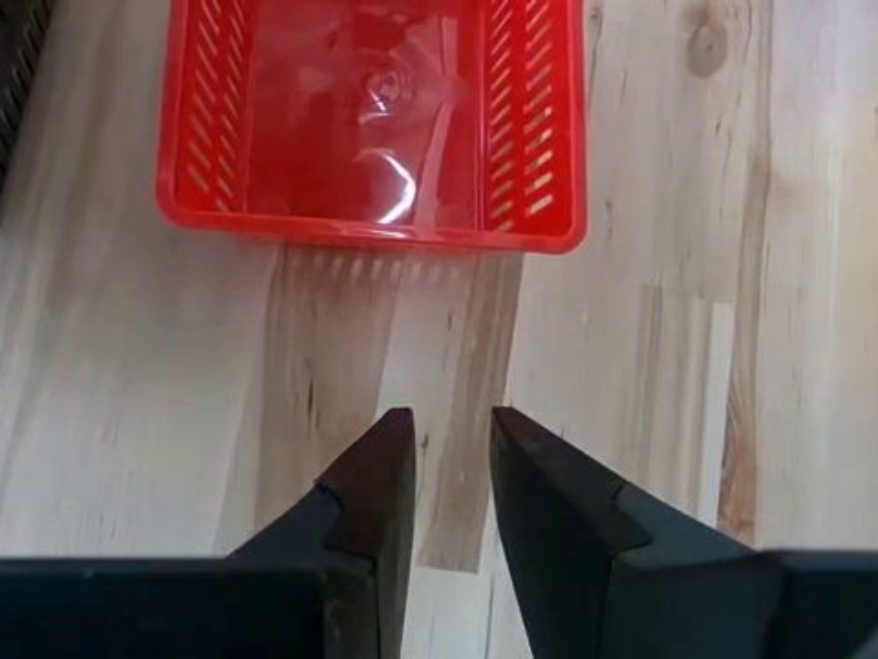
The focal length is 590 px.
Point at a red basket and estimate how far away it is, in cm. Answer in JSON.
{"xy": [374, 118], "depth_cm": 21.7}
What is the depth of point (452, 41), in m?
0.23
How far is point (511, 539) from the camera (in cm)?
9.0
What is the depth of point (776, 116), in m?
0.24
